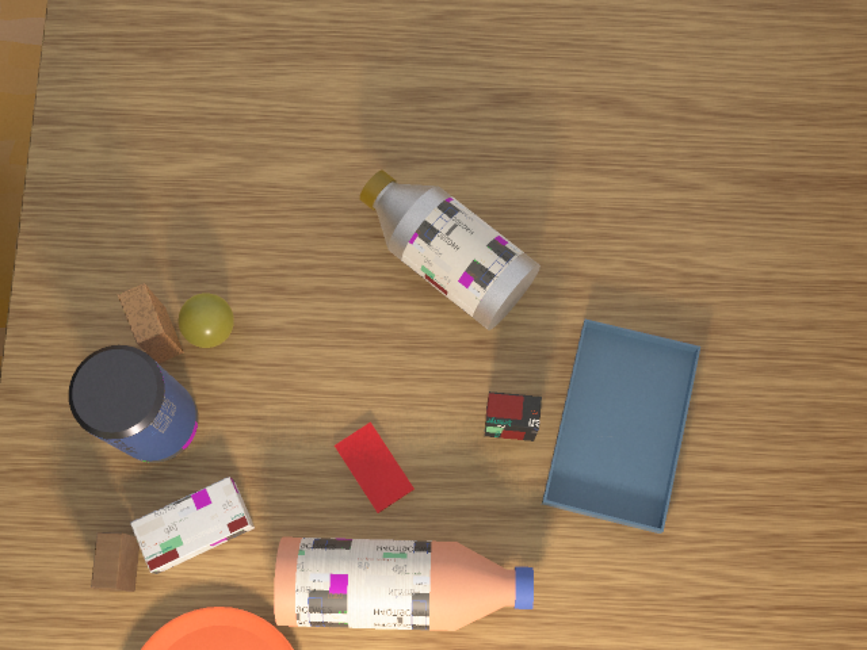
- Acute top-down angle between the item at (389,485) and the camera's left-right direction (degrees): 57
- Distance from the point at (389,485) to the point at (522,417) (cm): 12
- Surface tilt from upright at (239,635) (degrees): 89
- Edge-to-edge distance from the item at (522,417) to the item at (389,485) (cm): 7
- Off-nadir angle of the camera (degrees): 15
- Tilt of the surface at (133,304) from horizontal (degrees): 0
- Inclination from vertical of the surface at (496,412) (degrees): 90
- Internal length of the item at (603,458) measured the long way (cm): 14
